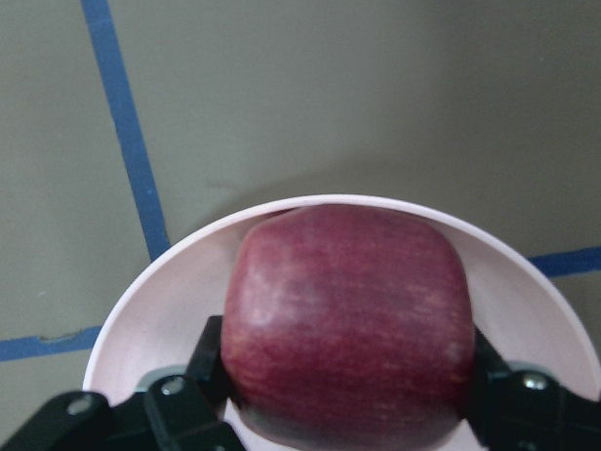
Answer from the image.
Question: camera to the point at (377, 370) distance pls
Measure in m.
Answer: Looks like 0.113 m.

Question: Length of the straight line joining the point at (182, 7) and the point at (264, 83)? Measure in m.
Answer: Somewhere around 0.040 m.

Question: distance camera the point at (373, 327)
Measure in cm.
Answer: I'd say 11.5 cm.

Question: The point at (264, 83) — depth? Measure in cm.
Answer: Its depth is about 17.1 cm.

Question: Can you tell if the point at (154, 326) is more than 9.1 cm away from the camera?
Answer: Yes

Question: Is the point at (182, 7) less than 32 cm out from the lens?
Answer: Yes

